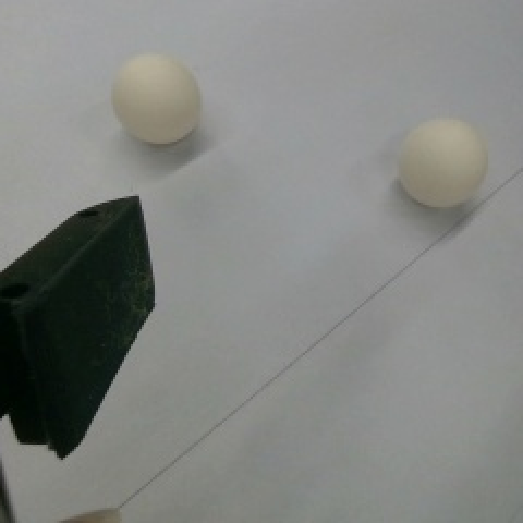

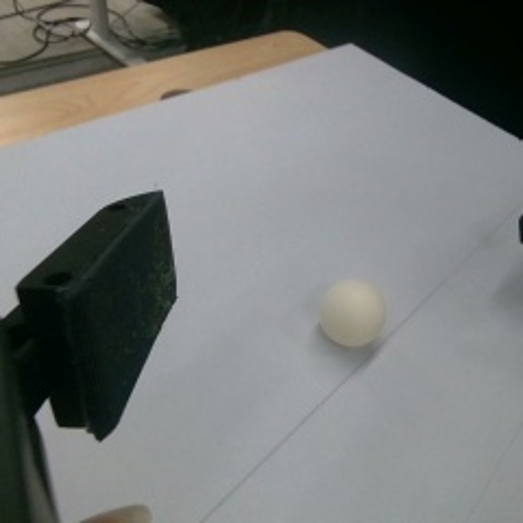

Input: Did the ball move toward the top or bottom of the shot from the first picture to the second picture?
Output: Bottom.
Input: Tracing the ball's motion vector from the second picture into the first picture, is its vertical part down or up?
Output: Up.
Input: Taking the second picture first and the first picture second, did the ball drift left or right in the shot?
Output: Left.
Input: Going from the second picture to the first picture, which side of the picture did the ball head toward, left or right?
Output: Left.
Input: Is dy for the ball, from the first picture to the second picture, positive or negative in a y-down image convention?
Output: Positive.
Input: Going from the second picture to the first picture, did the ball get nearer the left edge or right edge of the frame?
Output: Left edge.
